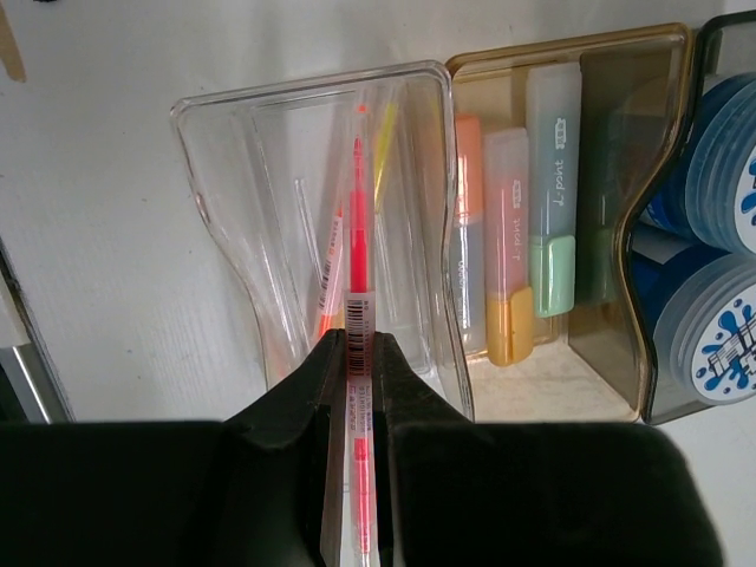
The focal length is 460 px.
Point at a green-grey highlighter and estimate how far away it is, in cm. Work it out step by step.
Position in the image: (555, 85)
Endpoints: (546, 317), (555, 64)
Size in pixels = √((555 − 546)² + (317 − 64)²) = 253 px
Actual size ≈ 11.4 cm
Distance = focal length × actual size ÷ size in pixels = 460 × 11.4 ÷ 253 = 20.7 cm
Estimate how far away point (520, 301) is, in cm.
22.3
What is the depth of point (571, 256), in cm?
21.7
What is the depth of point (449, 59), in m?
0.192
